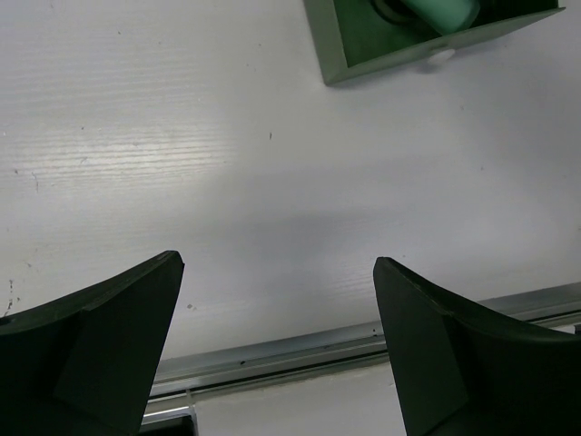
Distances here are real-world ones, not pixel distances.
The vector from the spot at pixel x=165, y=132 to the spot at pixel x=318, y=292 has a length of 19.2 cm.
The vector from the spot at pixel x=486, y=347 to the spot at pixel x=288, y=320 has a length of 27.3 cm.
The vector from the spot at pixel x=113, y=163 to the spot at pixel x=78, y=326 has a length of 23.2 cm.
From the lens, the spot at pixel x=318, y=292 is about 33.0 cm away.
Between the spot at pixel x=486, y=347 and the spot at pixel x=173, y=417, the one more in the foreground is the spot at pixel x=486, y=347.
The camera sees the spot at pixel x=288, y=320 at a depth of 32.7 cm.
